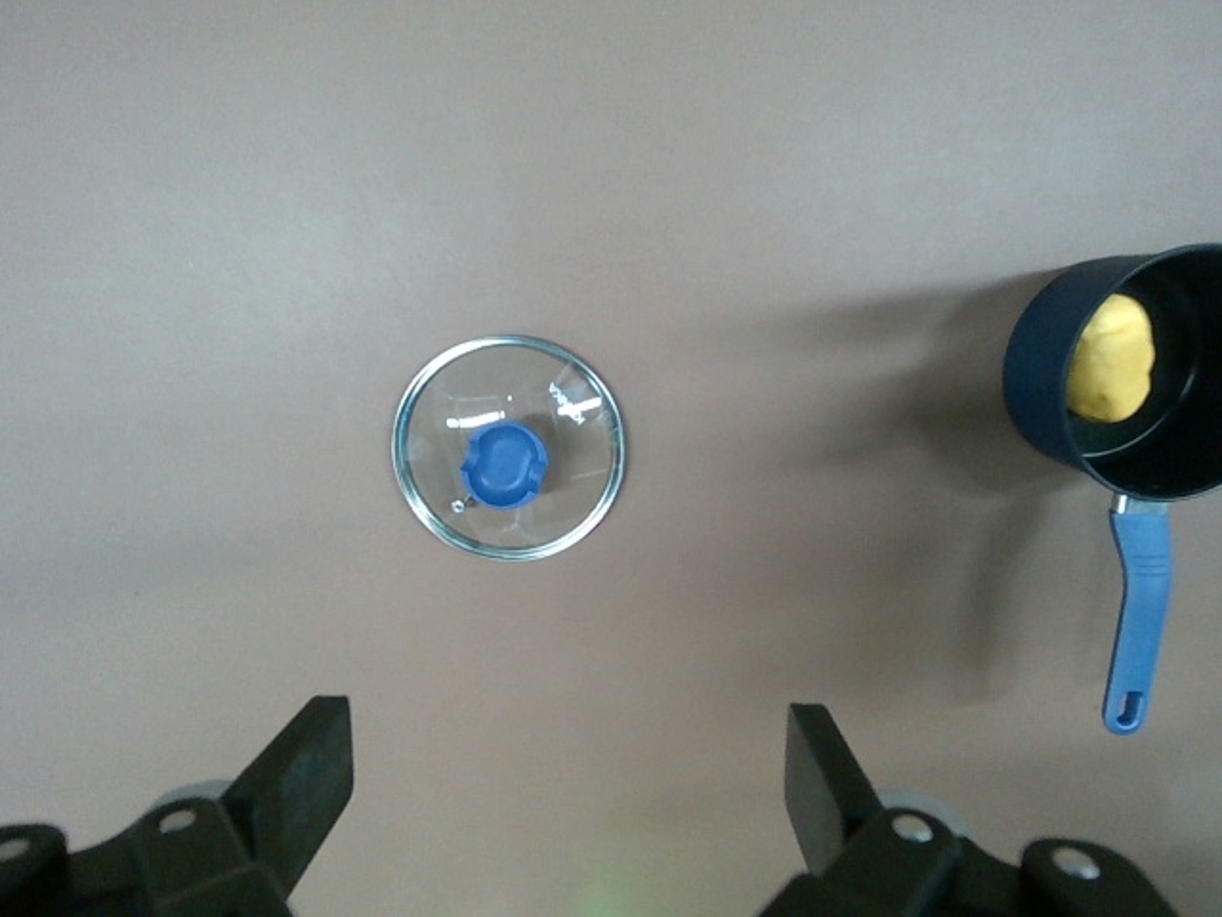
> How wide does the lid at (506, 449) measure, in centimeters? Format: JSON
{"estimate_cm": 17.3}
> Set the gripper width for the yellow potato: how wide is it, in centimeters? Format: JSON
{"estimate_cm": 5.0}
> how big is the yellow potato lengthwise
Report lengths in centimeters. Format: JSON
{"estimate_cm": 8.4}
